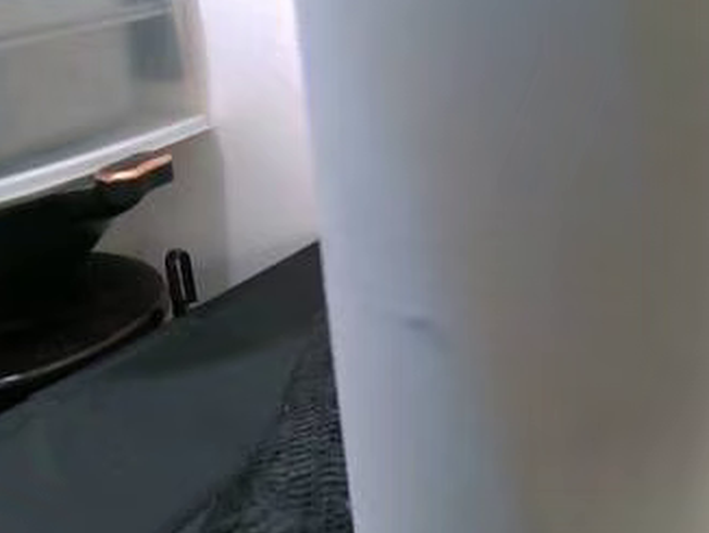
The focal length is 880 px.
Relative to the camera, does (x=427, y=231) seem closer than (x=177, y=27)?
Yes

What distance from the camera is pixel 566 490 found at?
0.06 metres

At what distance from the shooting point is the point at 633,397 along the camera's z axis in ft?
0.19

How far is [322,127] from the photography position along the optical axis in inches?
2.51

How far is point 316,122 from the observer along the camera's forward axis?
0.07 m

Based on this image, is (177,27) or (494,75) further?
(177,27)

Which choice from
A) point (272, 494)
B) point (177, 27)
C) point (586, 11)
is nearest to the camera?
point (586, 11)

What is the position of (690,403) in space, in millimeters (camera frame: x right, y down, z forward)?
(23, 9, 58)

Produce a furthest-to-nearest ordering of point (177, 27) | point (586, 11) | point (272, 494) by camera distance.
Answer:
1. point (177, 27)
2. point (272, 494)
3. point (586, 11)

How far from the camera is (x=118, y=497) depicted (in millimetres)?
363

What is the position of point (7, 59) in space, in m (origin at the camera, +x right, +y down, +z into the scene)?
(-0.229, -0.138, 0.635)

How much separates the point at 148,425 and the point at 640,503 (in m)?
0.37

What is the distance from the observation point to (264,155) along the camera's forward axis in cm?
74.7

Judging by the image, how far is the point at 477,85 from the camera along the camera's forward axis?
54 mm

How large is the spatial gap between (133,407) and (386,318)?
374 millimetres

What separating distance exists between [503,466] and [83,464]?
1.142 ft

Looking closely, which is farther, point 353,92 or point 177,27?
point 177,27

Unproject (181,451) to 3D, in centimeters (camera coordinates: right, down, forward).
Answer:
(-7.2, 7.9, 38.7)

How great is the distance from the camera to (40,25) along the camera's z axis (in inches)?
26.10

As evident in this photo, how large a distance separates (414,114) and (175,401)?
1.260 feet

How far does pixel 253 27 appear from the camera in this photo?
71.6cm
